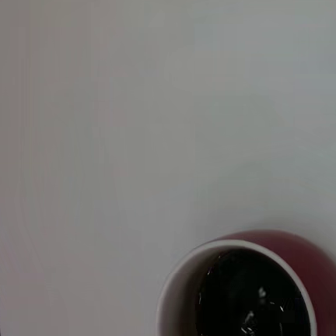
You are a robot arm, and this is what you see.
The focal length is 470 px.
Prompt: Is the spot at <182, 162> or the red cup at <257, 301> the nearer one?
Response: red cup at <257, 301>

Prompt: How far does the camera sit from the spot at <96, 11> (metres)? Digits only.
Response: 0.401

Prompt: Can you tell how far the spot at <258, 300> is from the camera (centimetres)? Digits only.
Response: 28.2

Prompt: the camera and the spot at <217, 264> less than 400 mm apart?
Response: Yes.

